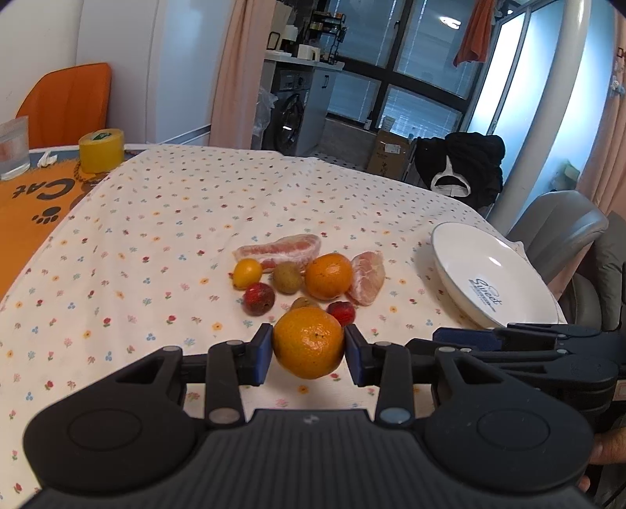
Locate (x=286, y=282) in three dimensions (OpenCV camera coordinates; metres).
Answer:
(-0.020, 0.018, 0.249)

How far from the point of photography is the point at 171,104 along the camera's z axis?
80.7 centimetres

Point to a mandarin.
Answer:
(308, 343)

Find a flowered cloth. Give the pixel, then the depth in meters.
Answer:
(157, 219), 0.295 meters

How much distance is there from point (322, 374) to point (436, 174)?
122.9 cm

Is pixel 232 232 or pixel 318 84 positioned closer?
pixel 232 232

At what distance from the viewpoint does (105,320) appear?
0.177 m

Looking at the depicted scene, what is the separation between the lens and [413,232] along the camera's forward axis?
388 millimetres

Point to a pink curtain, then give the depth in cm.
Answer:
[239, 71], 98.3 cm

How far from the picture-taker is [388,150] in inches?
92.09

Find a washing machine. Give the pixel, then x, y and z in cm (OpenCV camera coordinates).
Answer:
(292,118), at (-12.1, -97.4, 181.1)

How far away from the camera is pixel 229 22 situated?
0.812m

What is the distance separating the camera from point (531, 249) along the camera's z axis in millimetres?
1005

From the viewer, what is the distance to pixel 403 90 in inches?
91.96

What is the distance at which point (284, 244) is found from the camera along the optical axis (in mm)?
282

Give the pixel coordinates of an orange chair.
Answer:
[67,104]

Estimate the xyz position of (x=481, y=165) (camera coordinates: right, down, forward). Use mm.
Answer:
(743, -417, 1052)

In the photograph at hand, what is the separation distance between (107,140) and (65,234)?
0.647 feet

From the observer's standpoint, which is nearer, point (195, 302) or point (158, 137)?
point (195, 302)

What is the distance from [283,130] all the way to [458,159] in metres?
1.134

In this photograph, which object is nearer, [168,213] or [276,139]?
[168,213]

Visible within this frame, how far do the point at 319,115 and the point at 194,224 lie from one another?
246.7 centimetres
